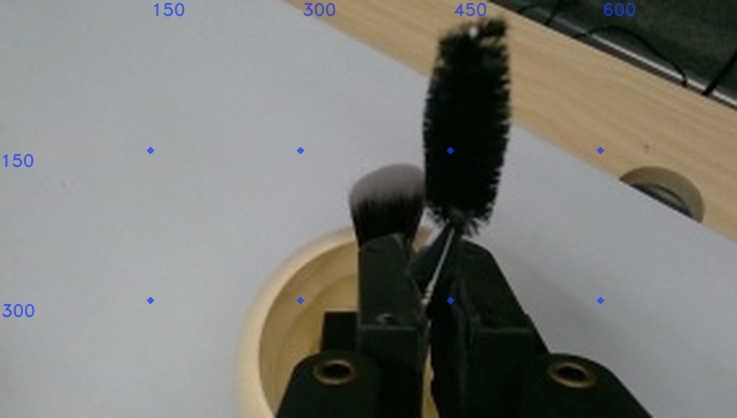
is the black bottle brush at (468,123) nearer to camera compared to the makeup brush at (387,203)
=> Yes
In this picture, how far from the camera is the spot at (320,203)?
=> Around 32.4 cm
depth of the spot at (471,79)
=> Around 8.5 cm
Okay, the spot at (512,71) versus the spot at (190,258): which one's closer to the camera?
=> The spot at (190,258)
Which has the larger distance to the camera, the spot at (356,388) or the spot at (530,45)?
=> The spot at (530,45)
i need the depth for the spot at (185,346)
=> Around 29.2 cm
